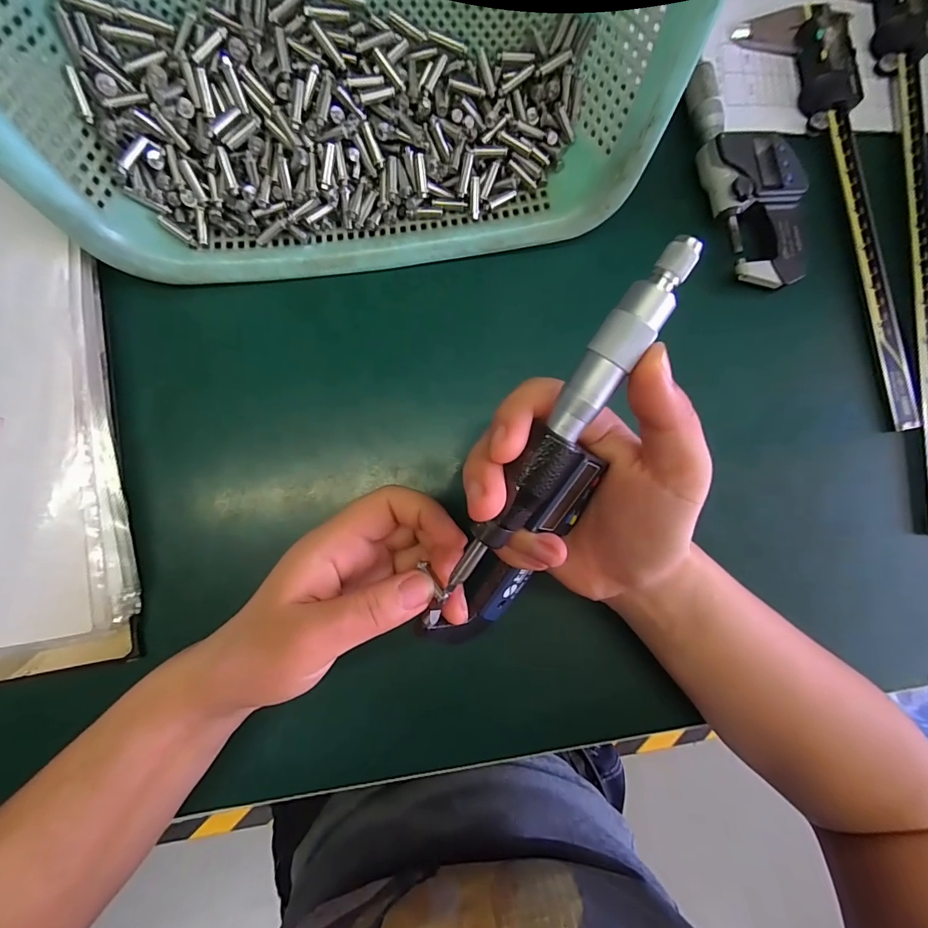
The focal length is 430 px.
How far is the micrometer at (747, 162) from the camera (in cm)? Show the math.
Endpoints: (708, 61), (793, 284)
Actual size ≈ 14.4 cm
Apparent size = √((793 − 708)² + (284 − 61)²) = 239 px
Depth = focal length × actual size / apparent size = 430 × 14.4 / 239 = 25.9 cm
